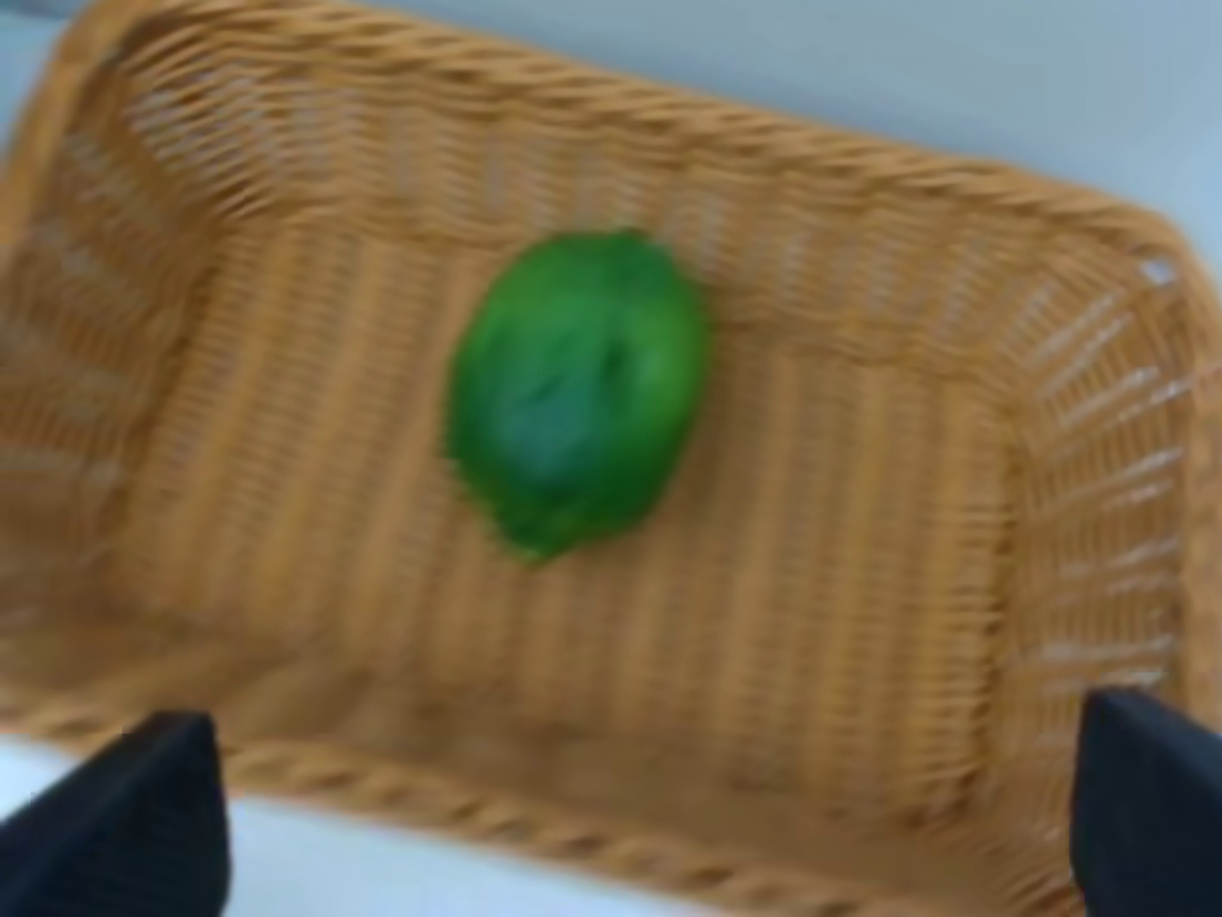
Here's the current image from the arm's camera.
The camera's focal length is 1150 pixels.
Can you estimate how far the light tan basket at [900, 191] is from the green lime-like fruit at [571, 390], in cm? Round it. Roughly 11cm in a straight line.
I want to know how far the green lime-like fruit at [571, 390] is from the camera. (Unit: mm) Maybe 261mm.
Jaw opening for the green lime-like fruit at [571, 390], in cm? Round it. It measures about 6cm.
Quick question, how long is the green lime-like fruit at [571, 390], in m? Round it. My estimate is 0.08m.
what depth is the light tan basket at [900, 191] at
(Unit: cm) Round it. 30cm.
